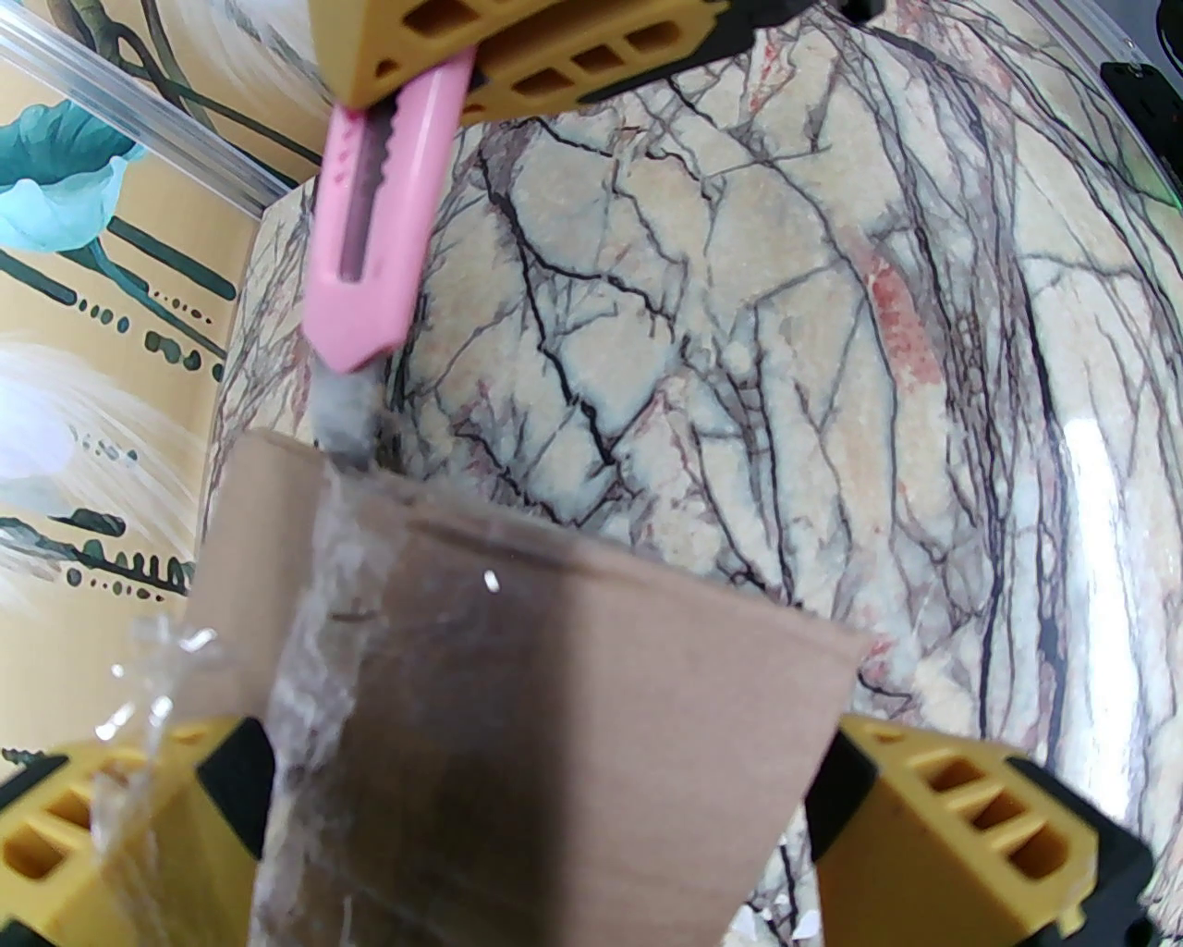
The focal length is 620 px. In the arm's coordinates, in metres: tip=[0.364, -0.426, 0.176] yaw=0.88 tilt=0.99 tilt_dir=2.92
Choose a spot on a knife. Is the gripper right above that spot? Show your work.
Knife: at (370, 232)
Going straight down, the gripper lands at: (739, 693)
Offset right in the picture ~ -0.009 m
Offset up in the picture ~ 0.083 m
Picture right, in the arm's axes = (cos(yaw), sin(yaw)) = (cos(0.88), sin(0.88)) = (0.637, 0.771)
Picture up, in the arm's axes = (-sin(yaw), cos(yaw)) = (-0.771, 0.637)
Move = offset right * picture right + offset up * picture up = -0.009 * (0.637, 0.771) + 0.083 * (-0.771, 0.637) = (-0.070, 0.046) m
Goal = tip + move = (0.364, -0.426) + (-0.070, 0.046) = (0.294, -0.380) m
Distance to move = sqrt((-0.070)**2 + 0.046**2) = 0.084 m
Lined up (within 0.02 m)? 0.084 >= 0.02, so no
